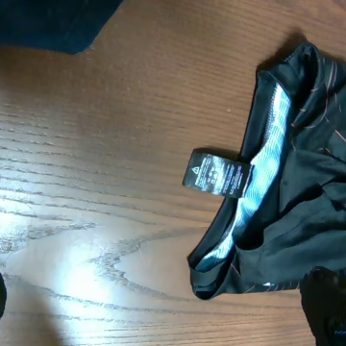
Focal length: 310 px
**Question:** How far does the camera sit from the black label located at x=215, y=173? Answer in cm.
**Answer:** 25

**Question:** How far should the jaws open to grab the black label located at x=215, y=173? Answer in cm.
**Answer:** 3

